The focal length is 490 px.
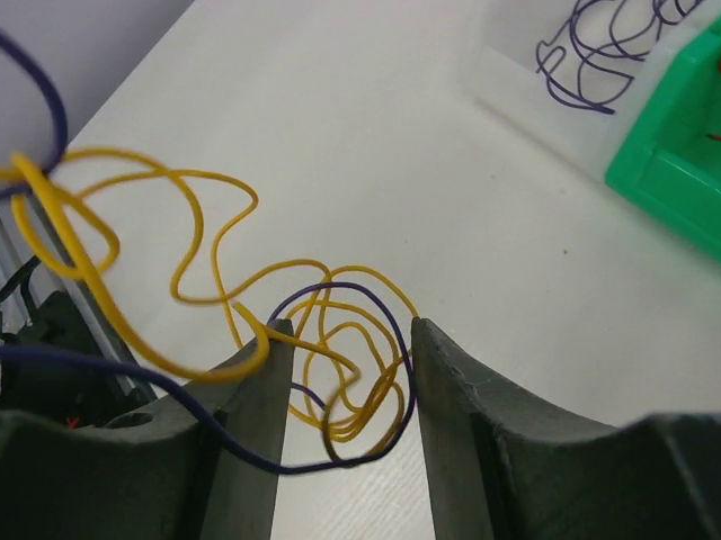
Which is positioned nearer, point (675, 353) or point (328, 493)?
point (675, 353)

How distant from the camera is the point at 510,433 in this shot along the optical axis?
0.061 m

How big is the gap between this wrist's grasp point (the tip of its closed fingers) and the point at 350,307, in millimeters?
165

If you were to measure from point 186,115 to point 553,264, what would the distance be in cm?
37.0

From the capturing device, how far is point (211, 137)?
1.444 ft

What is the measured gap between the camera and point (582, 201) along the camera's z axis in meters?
0.279

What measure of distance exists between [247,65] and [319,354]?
29.9 centimetres

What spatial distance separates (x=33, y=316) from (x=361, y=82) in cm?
35.7

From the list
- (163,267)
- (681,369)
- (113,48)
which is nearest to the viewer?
(681,369)

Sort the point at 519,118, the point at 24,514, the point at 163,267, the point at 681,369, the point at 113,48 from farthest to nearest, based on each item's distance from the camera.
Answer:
the point at 113,48
the point at 163,267
the point at 519,118
the point at 681,369
the point at 24,514

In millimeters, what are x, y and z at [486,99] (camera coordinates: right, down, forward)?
(79, -107, 307)

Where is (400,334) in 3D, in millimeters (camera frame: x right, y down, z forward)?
(24, 39, 293)

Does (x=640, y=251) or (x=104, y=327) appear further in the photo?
(x=104, y=327)

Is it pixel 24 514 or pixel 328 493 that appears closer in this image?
pixel 24 514

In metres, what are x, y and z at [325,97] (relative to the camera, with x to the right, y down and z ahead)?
(-0.029, -0.142, 0.399)

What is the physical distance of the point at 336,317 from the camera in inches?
12.48

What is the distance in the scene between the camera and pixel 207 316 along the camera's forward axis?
363 mm

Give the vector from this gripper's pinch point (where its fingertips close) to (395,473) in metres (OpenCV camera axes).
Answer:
(0.023, 0.094, 0.116)

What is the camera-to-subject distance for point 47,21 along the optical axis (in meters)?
0.503

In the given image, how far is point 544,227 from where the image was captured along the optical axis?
0.928 feet

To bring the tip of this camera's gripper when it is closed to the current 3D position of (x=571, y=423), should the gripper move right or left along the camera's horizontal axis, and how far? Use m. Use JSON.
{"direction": "right", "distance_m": 0.034}

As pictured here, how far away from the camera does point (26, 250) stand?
0.500 m

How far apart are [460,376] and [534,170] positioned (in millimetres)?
236

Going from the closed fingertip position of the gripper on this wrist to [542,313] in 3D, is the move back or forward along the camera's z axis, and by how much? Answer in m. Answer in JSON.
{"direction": "forward", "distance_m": 0.116}

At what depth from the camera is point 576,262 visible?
268 millimetres

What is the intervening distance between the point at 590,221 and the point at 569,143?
0.149 feet

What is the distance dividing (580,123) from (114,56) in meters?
0.533
